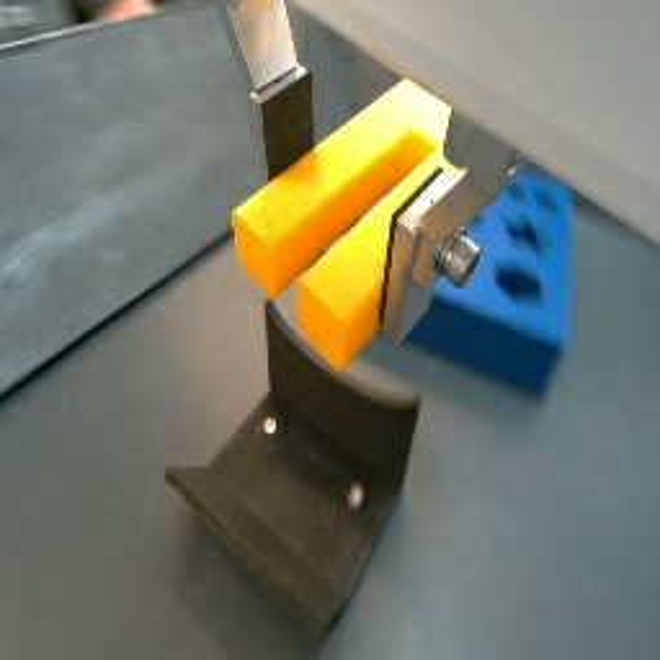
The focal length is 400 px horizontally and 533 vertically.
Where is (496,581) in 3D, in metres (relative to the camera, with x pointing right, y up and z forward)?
(0.110, -0.120, 0.253)

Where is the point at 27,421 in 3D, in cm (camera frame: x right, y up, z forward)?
(-23.2, -5.4, 31.2)

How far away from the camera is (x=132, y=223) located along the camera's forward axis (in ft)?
1.32

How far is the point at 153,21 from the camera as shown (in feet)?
1.53

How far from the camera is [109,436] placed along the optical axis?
0.31m

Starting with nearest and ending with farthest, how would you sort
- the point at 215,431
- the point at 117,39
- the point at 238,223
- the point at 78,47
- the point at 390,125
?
1. the point at 238,223
2. the point at 390,125
3. the point at 215,431
4. the point at 78,47
5. the point at 117,39

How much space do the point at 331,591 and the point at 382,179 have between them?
18.0cm

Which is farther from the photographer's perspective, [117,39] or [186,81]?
[186,81]

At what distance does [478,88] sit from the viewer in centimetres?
7.0

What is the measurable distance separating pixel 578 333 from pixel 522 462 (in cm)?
15.1

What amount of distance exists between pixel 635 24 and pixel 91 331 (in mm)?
411

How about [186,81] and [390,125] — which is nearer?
[390,125]

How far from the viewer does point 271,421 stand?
0.999ft

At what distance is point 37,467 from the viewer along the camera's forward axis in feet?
0.95

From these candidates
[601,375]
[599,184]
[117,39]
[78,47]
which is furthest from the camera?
[117,39]

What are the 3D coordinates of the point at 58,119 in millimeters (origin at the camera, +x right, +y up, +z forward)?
(-254, 151, 382)

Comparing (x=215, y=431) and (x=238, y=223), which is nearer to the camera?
(x=238, y=223)

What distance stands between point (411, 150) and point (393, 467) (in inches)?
6.57

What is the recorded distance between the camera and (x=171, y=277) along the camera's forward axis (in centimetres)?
42.3

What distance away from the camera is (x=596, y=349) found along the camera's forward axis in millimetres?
380

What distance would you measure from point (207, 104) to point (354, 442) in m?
0.37

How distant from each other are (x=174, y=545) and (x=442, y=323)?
9.68 inches

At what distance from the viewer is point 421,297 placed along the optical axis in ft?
0.42
